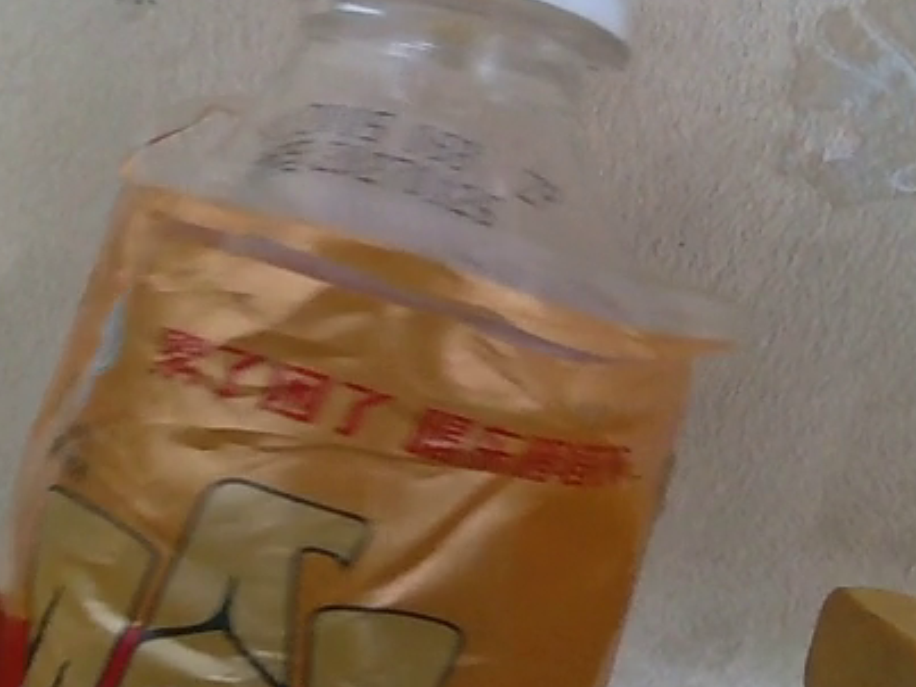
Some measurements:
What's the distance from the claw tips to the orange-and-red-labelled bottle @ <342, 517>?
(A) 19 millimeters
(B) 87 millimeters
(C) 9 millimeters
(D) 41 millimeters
D
